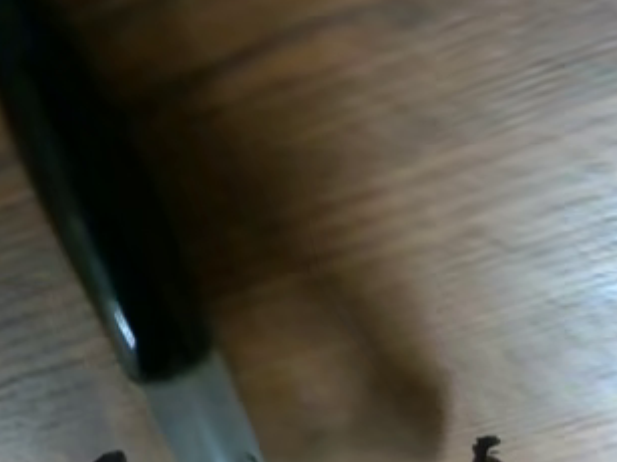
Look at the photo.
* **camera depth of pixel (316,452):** 105 millimeters.
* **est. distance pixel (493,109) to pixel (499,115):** 1 millimeter.
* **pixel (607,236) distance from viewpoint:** 90 millimeters.
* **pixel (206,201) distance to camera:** 87 millimeters.
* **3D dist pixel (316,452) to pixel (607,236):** 55 millimeters.
